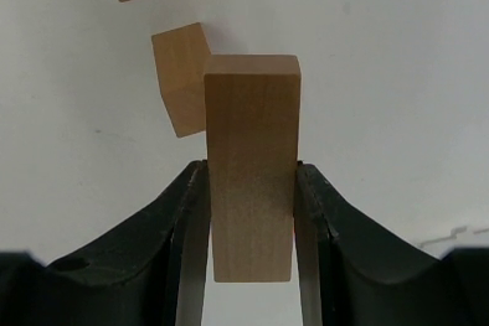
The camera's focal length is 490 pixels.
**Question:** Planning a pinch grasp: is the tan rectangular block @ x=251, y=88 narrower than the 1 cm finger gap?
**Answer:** No.

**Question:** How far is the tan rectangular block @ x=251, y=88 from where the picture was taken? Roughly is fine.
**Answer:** 12 cm.

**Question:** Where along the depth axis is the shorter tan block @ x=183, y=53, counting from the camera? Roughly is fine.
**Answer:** 21 cm.

